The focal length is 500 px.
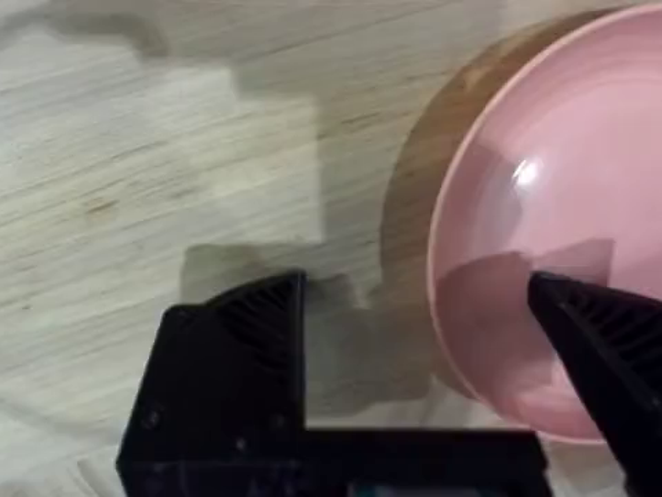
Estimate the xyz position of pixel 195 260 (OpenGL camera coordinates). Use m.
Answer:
(-0.054, -0.005, -0.198)

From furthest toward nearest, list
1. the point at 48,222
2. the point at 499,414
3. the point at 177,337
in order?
the point at 499,414, the point at 48,222, the point at 177,337

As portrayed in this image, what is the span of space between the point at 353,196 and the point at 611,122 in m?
0.109

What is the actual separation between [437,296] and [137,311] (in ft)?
0.395

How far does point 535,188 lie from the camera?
21.2 cm

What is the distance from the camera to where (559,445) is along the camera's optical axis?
0.247 m

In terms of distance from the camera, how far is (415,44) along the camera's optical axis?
19.4 cm

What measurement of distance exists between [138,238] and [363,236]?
90 millimetres

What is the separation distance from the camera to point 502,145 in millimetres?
203

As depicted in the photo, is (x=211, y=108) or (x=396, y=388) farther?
(x=396, y=388)

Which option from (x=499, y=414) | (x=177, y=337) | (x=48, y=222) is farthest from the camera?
(x=499, y=414)

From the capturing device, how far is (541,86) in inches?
7.67

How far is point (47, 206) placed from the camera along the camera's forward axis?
0.606ft

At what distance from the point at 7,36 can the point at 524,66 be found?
0.183 metres

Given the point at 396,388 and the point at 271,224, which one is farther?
the point at 396,388

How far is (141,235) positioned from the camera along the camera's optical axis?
193mm

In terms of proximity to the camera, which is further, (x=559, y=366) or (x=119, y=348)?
(x=559, y=366)

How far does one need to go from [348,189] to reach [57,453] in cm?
16.6

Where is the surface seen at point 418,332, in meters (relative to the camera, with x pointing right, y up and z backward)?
(0.038, -0.037, -0.221)

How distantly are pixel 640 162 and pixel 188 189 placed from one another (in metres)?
0.187

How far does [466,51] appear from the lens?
19.8 centimetres

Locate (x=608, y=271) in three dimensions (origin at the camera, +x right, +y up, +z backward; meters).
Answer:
(0.122, -0.010, -0.227)

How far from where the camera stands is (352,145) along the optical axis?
0.652 feet
